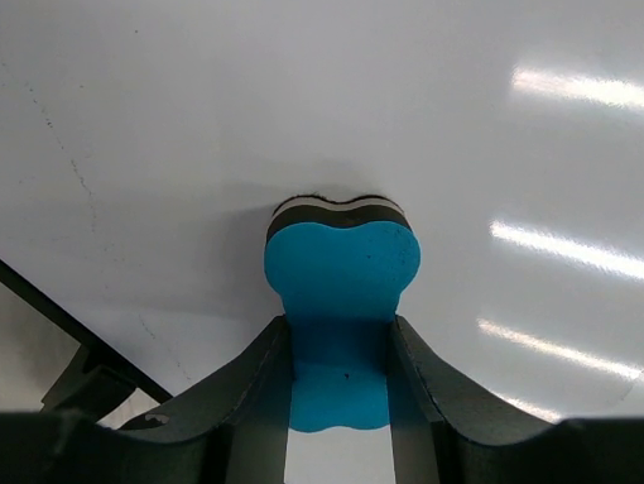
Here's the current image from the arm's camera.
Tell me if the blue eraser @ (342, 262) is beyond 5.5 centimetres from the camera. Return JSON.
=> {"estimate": true}
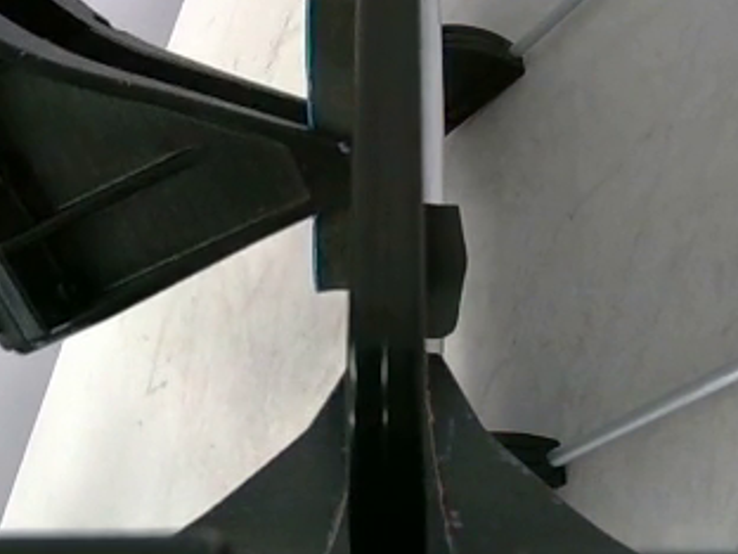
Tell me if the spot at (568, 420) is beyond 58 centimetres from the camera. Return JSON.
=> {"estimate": false}
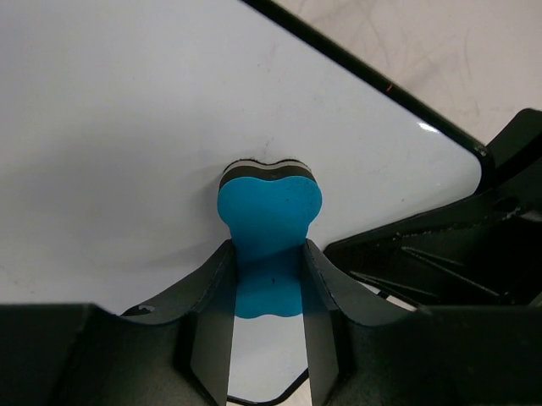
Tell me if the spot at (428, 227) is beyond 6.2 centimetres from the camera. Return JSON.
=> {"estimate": true}
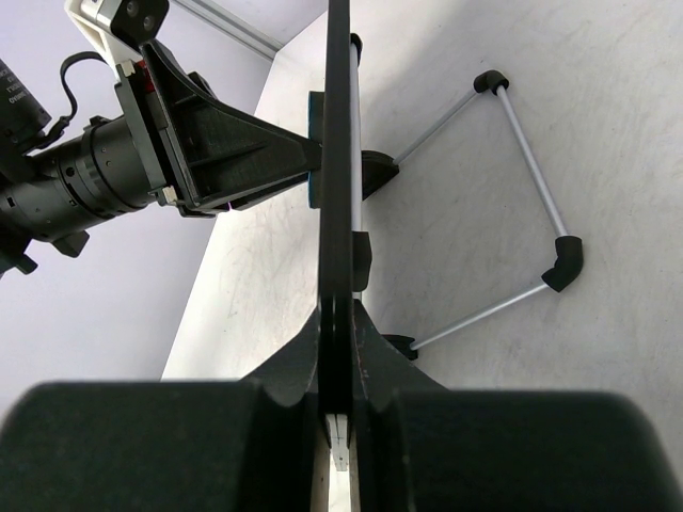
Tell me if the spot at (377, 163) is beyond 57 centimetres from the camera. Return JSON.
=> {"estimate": false}
